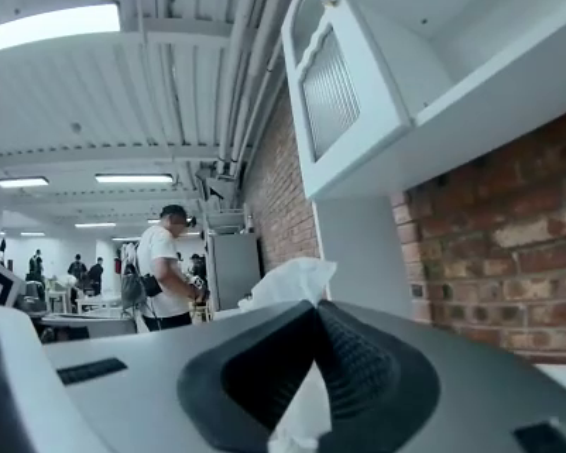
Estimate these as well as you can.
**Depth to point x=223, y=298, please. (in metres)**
2.238 metres

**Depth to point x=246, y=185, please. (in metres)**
3.306 metres

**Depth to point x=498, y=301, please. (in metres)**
0.315 metres

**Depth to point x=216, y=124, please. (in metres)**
2.468 metres

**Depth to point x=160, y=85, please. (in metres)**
1.714 metres

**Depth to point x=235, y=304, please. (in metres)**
2.258 metres

